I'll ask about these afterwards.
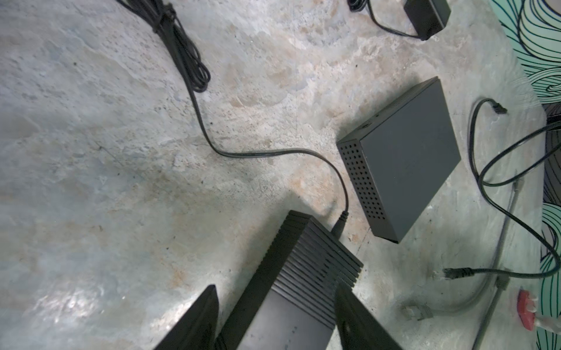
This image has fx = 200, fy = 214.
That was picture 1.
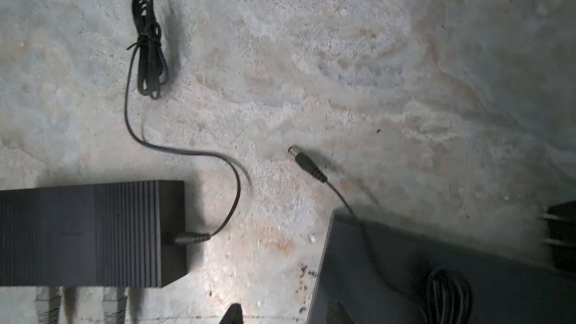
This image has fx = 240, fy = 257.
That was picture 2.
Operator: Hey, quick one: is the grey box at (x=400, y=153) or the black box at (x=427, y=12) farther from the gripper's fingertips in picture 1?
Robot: the black box
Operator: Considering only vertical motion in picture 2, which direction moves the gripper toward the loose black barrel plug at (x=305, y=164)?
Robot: up
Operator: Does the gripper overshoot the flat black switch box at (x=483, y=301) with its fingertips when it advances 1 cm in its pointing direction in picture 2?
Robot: no
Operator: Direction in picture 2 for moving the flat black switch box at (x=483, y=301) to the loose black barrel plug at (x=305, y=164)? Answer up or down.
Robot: up
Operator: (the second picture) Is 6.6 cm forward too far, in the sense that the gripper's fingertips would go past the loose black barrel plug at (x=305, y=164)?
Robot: no
